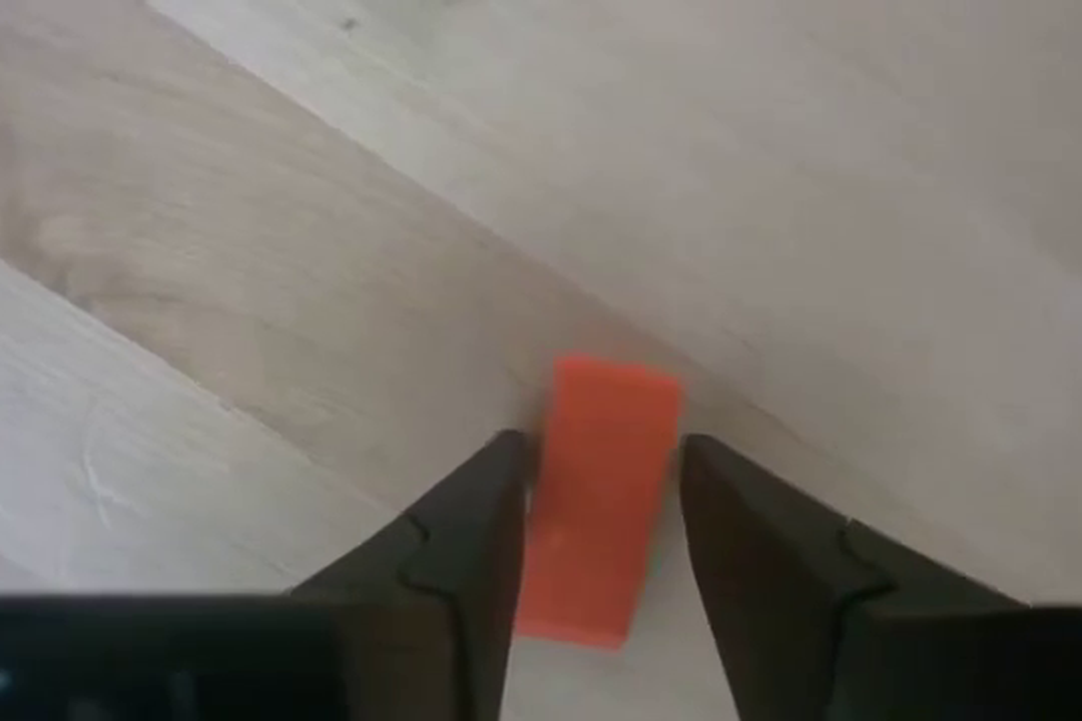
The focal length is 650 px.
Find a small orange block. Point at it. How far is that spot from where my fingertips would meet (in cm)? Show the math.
Where the fingertips would meet: pixel (610, 468), depth ≈ 10.9 cm
Small orange block: pixel (598, 491), depth ≈ 10.2 cm
Ahead = object depth - fingertip depth = 10.2 - 10.9 = -0.7 cm
Right of the fingertips ≈ -0.3 cm
Down from the fingertips ≈ 0.2 cm
Distance = sqrt(ahead^2 + right^2 + down^2) = sqrt((-0.7)^2 + (-0.3)^2 + 0.2^2) = 0.8 cm
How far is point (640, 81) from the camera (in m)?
0.092
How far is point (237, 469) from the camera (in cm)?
10.1
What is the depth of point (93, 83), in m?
0.093
